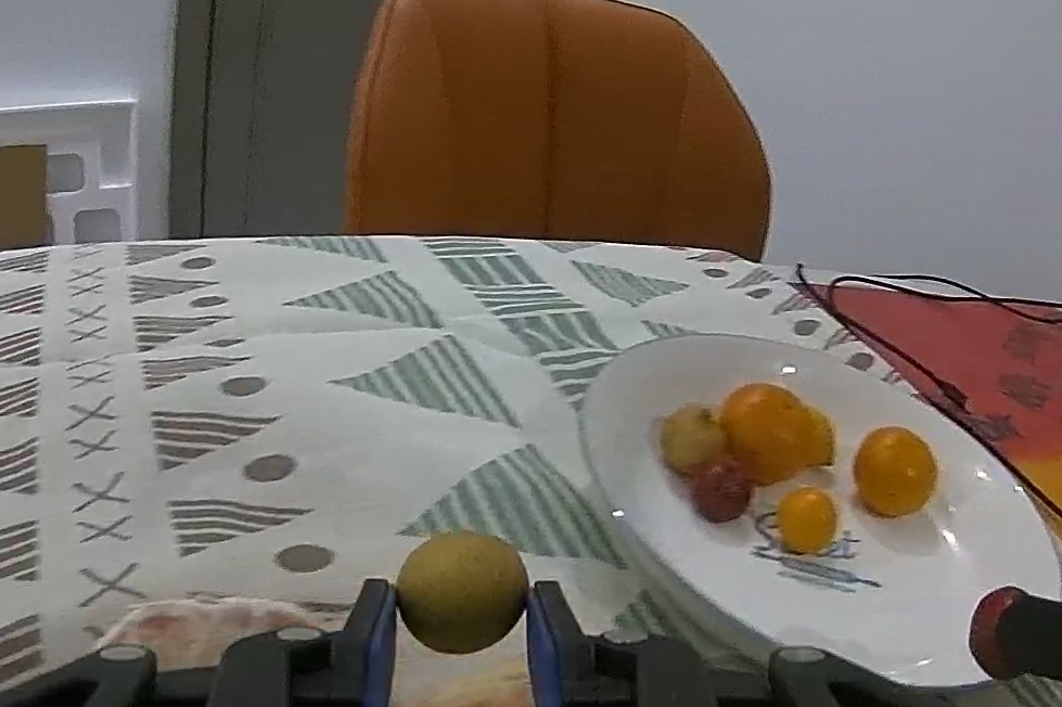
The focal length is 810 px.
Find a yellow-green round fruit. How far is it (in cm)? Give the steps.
Position in the image: (459, 583)
Edges: (462, 531), (462, 653)
Size in pixels = 653 − 531 = 122 px
Real size ≈ 2.3 cm
Depth = focal length × real size ÷ size in pixels = 810 × 2.3 ÷ 122 = 15.3 cm
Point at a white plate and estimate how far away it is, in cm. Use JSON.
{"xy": [893, 598], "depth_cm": 27.3}
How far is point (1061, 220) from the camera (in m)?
0.72
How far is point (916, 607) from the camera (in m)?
0.27
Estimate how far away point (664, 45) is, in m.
0.77
